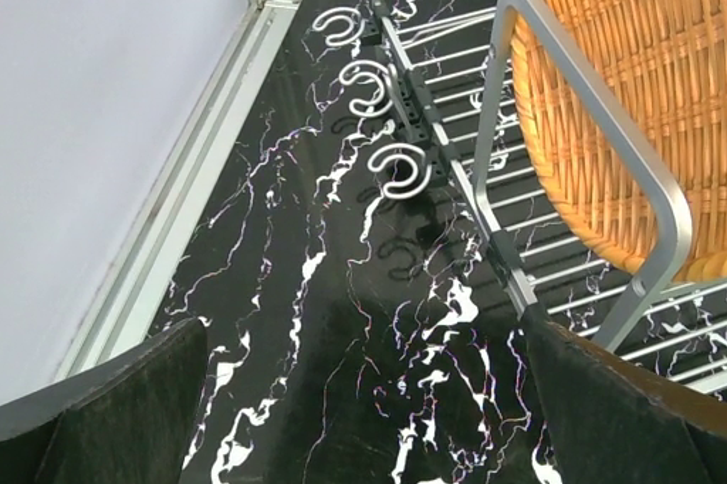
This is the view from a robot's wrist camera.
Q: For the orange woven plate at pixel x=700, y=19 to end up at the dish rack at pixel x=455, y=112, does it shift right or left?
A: left
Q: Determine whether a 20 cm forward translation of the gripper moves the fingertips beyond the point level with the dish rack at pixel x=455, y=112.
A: No
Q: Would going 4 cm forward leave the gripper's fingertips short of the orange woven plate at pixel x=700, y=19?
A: Yes
